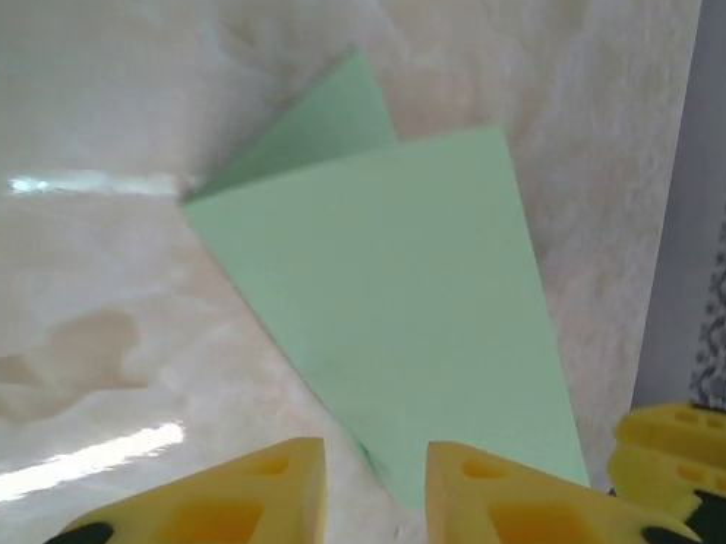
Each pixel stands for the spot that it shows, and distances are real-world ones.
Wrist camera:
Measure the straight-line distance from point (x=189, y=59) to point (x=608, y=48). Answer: 33.2 centimetres
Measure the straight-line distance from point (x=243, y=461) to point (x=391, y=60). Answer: 18.7 centimetres
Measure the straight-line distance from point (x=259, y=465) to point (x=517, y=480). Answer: 3.5 centimetres
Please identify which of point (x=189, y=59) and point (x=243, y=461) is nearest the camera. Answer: point (x=243, y=461)
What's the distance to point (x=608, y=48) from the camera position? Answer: 39.3 centimetres
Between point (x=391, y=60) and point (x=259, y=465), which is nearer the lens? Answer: point (x=259, y=465)
